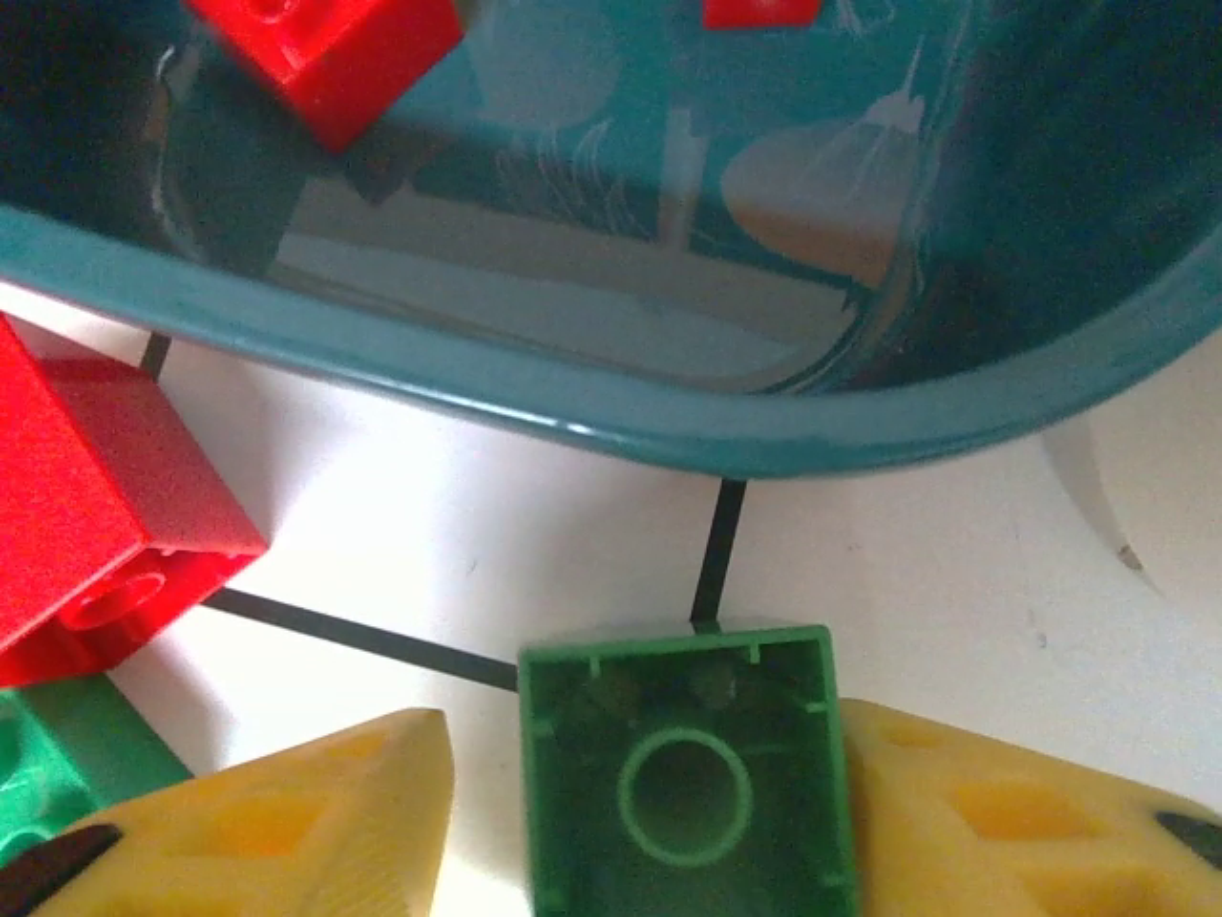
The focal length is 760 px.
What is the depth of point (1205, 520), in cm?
11.2
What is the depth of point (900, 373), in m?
0.11
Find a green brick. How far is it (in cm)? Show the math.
Location: (686, 791)
Endpoints: (524, 784), (845, 770)
Size in pixels = sqrt((845 - 524)^2 + (784 - 770)^2) = 321 px
True size ≈ 3.3 cm
Distance from the camera = focal length * true size / size in pixels = 760 * 3.3 / 321 = 7.8 cm
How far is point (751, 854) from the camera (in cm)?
8.3
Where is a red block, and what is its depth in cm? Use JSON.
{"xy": [96, 505], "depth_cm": 9.1}
